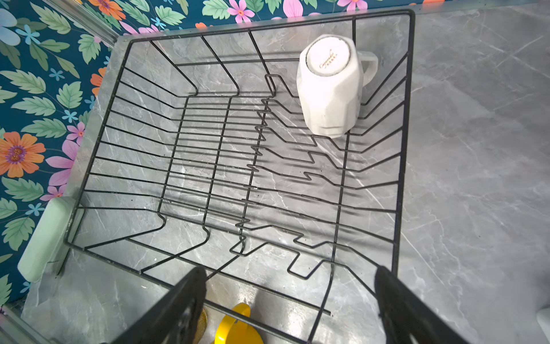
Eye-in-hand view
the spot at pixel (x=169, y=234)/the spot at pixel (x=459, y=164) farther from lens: The spot at pixel (x=169, y=234).
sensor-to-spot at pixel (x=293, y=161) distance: 33.2 cm.
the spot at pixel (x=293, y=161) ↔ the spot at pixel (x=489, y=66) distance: 31.1 cm.
